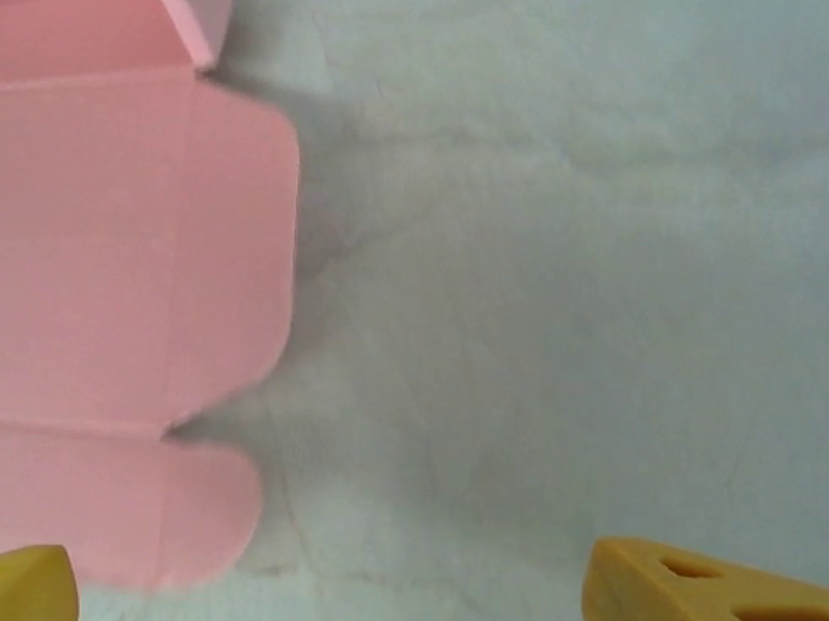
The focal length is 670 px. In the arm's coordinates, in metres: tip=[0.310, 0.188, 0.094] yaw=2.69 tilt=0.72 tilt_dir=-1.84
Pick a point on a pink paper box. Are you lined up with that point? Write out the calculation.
Pink paper box: pixel (41, 220)
Spot straight below the gripper: (377, 540)
Offset right in the picture ~ -0.100 m
Offset up in the picture ~ 0.095 m
Picture right, in the arm's axes = (cos(yaw), sin(yaw)) = (cos(2.69), sin(2.69)) = (-0.900, 0.436)
Picture up, in the arm's axes = (-sin(yaw), cos(yaw)) = (-0.436, -0.900)
Move = offset right * picture right + offset up * picture up = -0.100 * (-0.900, 0.436) + 0.095 * (-0.436, -0.900) = (0.049, -0.129) m
Goal = tip + move = (0.310, 0.188) + (0.049, -0.129) = (0.359, 0.059) m
Distance to move = sqrt(0.049**2 + (-0.129)**2) = 0.138 m
Lined up (within 0.02 m)? 0.138 >= 0.02, so no
